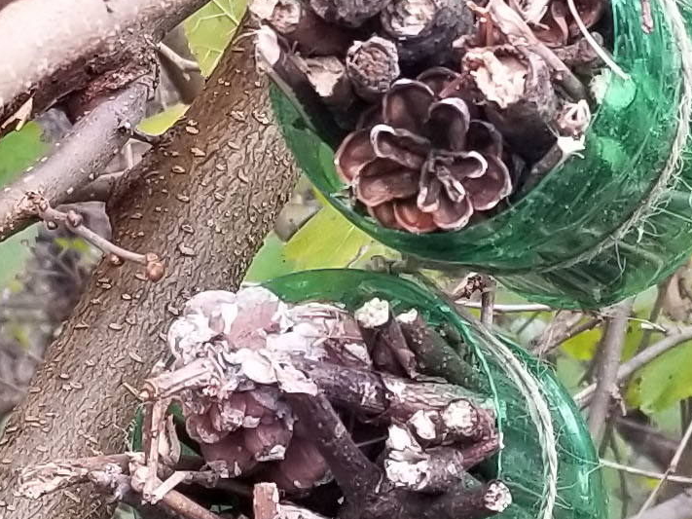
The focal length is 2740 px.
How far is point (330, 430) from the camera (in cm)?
76.3
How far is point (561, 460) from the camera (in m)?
0.831
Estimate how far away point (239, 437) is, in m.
0.765
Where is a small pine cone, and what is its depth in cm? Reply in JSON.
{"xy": [424, 158], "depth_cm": 75.5}
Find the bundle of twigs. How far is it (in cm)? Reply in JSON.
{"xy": [304, 460], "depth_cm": 77.5}
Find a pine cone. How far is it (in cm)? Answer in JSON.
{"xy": [252, 376], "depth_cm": 75.5}
